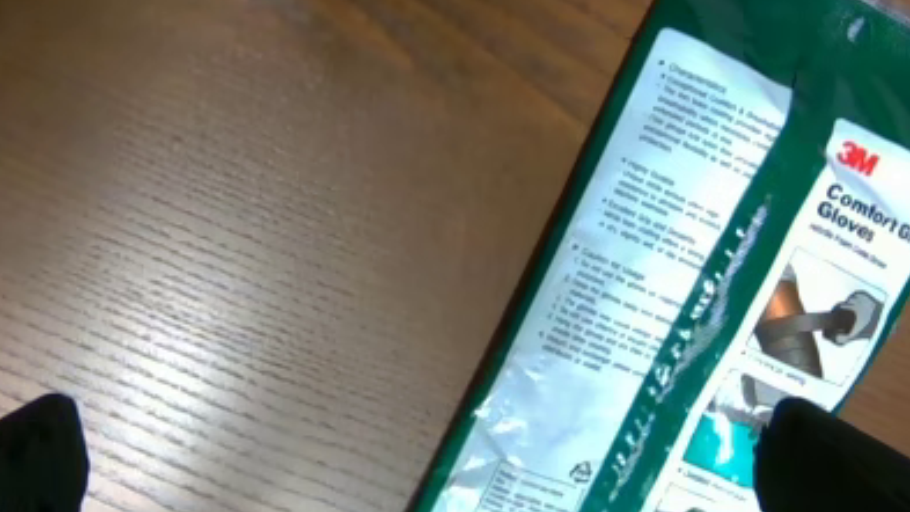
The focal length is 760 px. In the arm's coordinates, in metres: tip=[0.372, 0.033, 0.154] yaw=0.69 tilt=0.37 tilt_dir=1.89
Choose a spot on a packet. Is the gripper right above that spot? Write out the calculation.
Packet: at (797, 128)
Going straight down, the gripper lands at: (346, 219)
Offset right in the picture ≈ 0.152 m
Offset up in the picture ≈ 0.033 m
Picture right, in the arm's axes = (cos(yaw), sin(yaw)) = (cos(0.69), sin(0.69)) = (0.771, 0.637)
Picture up, in the arm's axes = (-sin(yaw), cos(yaw)) = (-0.637, 0.771)
Move = offset right * picture right + offset up * picture up = 0.152 * (0.771, 0.637) + 0.033 * (-0.637, 0.771) = (0.096, 0.122) m
Target = tip + move = (0.372, 0.033) + (0.096, 0.122) = (0.468, 0.155) m
Length of the move = sqrt(0.096^2 + 0.122^2) = 0.155 m
Lined up (within 0.02 m)? 0.155 >= 0.02, so no
